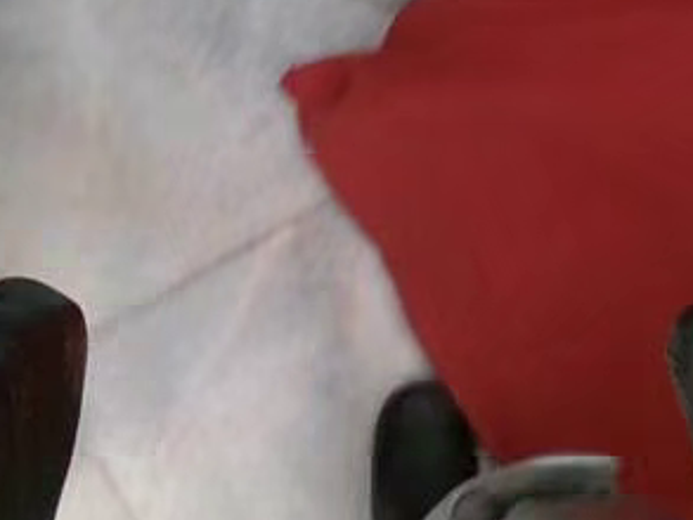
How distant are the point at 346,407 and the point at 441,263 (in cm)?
13.8

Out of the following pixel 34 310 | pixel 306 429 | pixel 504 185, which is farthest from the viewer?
pixel 306 429

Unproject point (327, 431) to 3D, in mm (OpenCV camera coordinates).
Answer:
(-14, 116, 639)

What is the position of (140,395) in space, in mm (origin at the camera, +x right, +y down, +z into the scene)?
(-141, 93, 645)

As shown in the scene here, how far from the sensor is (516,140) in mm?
463

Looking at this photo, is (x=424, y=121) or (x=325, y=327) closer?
(x=424, y=121)

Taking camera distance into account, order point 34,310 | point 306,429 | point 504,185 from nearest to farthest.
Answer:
point 34,310
point 504,185
point 306,429

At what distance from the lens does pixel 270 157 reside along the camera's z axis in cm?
64.6

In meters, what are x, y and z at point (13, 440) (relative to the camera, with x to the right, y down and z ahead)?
(-0.027, 0.015, 0.076)

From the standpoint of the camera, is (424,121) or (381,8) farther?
(381,8)

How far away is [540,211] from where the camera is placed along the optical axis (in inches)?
18.52

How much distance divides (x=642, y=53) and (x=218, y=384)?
1.209 feet

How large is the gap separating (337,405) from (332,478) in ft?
0.161

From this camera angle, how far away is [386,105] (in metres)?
0.539

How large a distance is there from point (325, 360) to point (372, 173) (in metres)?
0.136

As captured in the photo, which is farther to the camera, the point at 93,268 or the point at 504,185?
the point at 93,268

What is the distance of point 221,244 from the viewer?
0.646 meters

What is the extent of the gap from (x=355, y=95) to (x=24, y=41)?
252mm

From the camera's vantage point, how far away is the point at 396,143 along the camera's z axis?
546mm

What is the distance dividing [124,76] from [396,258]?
0.751ft

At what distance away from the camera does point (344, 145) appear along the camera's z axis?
596 mm

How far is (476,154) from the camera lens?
49.3 centimetres

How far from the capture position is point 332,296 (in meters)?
0.642
